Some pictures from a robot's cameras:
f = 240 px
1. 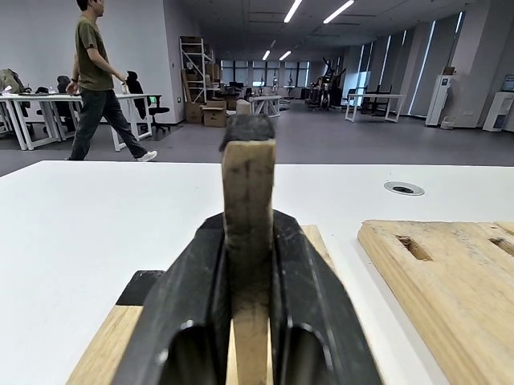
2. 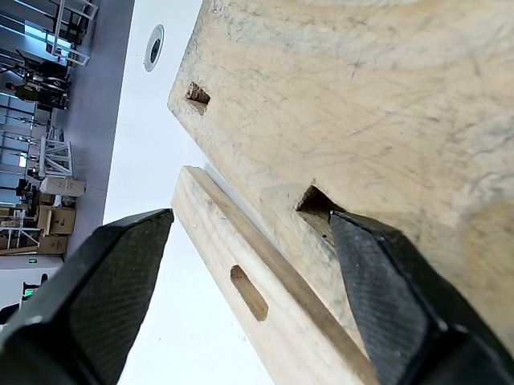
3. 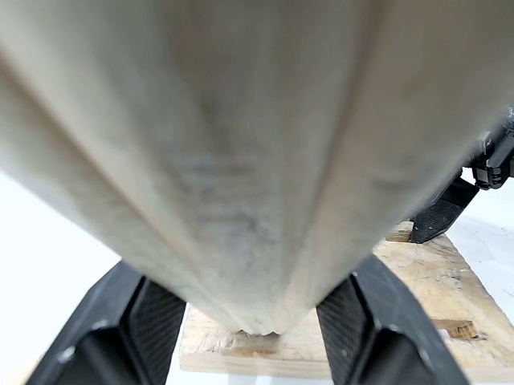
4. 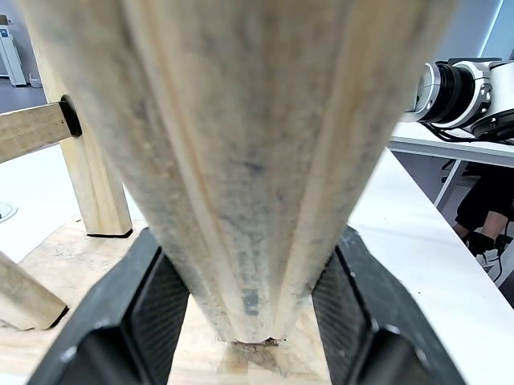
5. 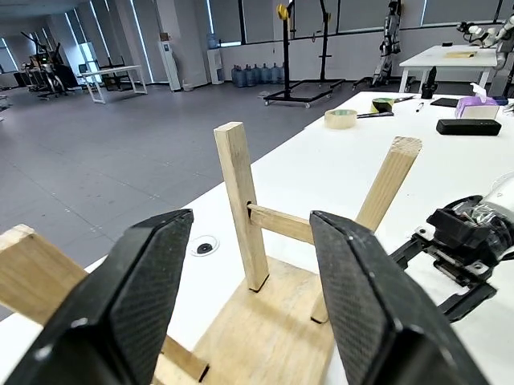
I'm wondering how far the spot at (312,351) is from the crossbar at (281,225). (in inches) Approx. 5.6 in
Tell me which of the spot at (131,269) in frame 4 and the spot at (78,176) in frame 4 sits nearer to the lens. The spot at (131,269) in frame 4
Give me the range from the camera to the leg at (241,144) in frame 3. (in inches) Approx. 1.5 in
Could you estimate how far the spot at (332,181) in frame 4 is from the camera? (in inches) Approx. 1.9 in
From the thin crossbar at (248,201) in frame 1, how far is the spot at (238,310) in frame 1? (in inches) Approx. 1.5 in
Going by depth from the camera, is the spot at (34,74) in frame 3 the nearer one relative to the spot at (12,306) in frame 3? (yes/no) Yes
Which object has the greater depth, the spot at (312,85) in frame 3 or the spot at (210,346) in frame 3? The spot at (210,346) in frame 3
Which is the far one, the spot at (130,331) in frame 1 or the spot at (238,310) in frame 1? The spot at (130,331) in frame 1
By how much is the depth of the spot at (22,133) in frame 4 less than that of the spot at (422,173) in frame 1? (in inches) 12.7 in
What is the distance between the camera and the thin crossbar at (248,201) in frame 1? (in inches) Approx. 2.4 in
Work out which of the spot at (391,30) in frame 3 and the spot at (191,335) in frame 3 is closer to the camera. The spot at (391,30) in frame 3
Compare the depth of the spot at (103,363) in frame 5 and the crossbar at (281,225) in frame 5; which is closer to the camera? The spot at (103,363) in frame 5
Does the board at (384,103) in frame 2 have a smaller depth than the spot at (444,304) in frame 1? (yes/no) Yes
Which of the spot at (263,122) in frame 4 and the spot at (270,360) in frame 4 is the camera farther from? The spot at (270,360) in frame 4
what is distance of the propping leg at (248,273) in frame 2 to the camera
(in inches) Approx. 4.8 in
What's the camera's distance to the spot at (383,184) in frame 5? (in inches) Approx. 7.2 in
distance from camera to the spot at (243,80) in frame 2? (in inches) Approx. 5.5 in
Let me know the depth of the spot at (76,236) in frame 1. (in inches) Approx. 10.4 in
